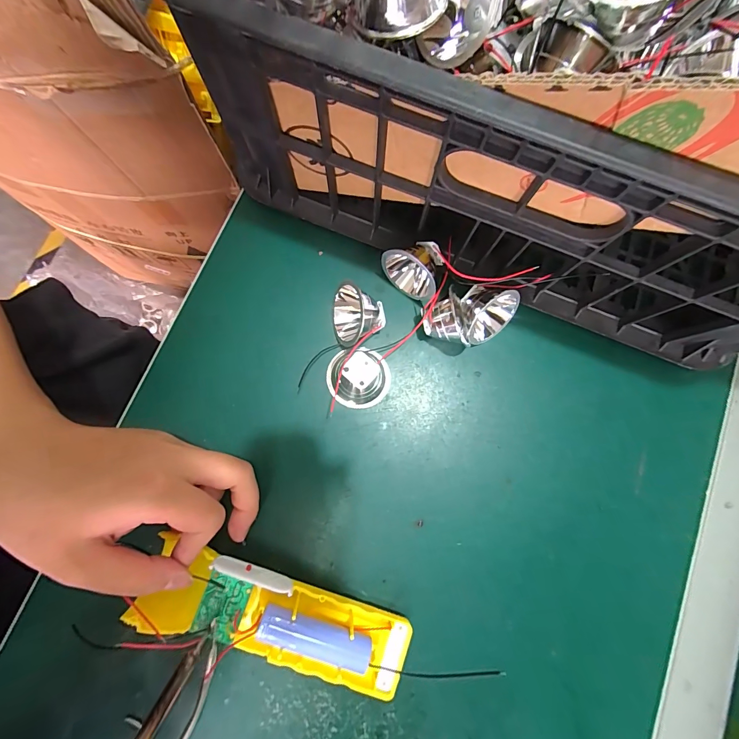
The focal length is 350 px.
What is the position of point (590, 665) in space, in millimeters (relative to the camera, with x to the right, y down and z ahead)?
(143, 191, 227)

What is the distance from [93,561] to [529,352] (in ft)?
0.95

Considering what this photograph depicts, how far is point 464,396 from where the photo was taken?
0.26 m

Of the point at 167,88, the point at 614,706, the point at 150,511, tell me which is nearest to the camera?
the point at 150,511

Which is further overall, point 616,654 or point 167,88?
point 167,88

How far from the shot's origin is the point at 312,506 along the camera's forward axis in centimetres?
24.5

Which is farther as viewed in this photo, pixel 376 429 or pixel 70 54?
pixel 70 54

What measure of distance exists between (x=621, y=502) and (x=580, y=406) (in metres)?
0.07

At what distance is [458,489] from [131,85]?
46.1 cm

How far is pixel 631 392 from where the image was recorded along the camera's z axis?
0.26 metres

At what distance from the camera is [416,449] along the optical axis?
0.825 ft

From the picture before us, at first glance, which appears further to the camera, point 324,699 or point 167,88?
point 167,88

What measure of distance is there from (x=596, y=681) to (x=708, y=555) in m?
0.11

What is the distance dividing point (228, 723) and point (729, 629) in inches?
12.85

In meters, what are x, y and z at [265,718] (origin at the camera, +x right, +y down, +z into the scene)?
(-0.065, 0.217, 0.218)

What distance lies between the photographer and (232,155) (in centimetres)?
44.3

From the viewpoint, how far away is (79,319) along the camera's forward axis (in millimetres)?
355

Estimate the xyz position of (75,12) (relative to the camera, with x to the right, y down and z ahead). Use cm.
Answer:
(-22.5, -27.3, 26.8)

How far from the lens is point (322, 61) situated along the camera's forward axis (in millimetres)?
140

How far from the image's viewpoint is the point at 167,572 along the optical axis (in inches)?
7.53

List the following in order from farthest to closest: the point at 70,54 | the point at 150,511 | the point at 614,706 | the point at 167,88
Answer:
1. the point at 167,88
2. the point at 70,54
3. the point at 614,706
4. the point at 150,511

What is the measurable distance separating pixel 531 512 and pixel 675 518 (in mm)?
99

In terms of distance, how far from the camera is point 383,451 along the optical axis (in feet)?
0.82
